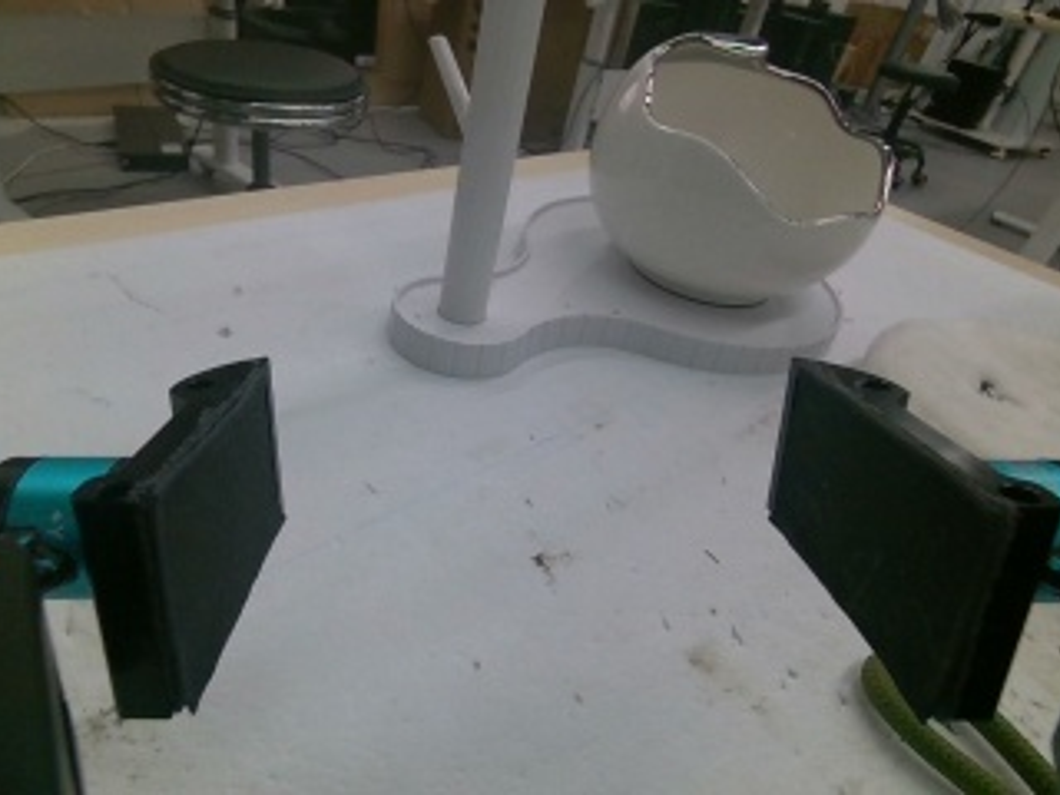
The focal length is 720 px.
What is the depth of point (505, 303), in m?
0.314
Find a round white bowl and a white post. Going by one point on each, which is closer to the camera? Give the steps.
Round white bowl: pixel (740, 180), depth ≈ 28.4 cm
White post: pixel (501, 137), depth ≈ 25.3 cm
Comparison: 25.3 < 28.4
Answer: white post
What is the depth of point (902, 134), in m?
3.530
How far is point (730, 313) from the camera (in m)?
0.340
